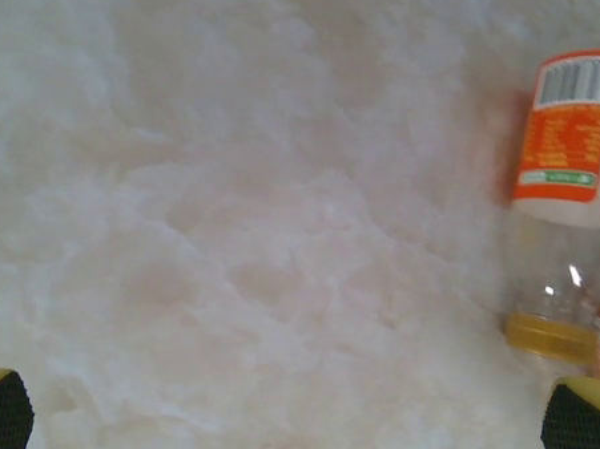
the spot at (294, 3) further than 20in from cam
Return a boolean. False
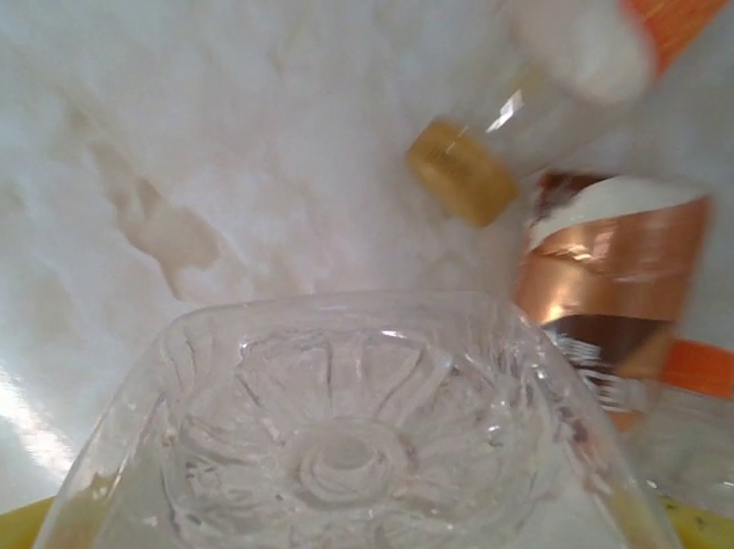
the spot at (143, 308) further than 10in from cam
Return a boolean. False
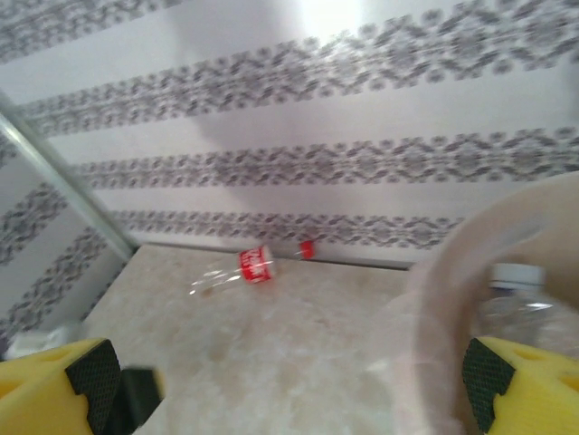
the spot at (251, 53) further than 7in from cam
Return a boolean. True
